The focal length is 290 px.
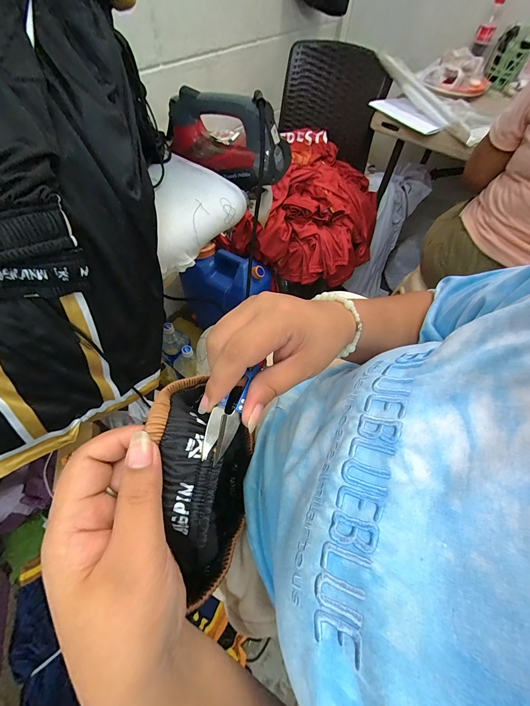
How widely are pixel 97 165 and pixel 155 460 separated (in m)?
0.340

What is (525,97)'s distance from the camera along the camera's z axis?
1.543 ft

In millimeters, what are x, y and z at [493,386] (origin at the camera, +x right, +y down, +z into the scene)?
(134, 20, 171)

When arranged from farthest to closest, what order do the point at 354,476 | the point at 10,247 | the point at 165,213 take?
the point at 165,213, the point at 10,247, the point at 354,476

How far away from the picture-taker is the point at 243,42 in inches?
35.22

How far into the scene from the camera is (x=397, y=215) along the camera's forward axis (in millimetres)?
1127

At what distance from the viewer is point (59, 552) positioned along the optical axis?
0.134m

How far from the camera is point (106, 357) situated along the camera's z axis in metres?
0.418

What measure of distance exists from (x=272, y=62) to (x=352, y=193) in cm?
48.7

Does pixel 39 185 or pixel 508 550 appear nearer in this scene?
pixel 508 550

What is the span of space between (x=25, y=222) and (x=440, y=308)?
421 millimetres

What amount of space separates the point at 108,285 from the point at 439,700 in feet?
1.441

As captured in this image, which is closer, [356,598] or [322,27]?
[356,598]

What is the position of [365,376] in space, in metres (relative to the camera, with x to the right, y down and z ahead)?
(0.079, 0.019, 0.228)

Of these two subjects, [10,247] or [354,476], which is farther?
[10,247]

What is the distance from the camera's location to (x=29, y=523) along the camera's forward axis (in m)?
0.846

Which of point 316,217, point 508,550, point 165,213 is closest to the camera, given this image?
point 508,550

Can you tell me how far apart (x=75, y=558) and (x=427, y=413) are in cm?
20.1

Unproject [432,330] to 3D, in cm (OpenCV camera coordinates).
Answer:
(16.7, -2.3, 29.0)

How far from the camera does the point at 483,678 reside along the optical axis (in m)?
0.113

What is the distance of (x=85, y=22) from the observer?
1.021ft

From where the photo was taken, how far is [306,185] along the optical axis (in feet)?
3.018

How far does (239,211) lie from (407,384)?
47.4 centimetres
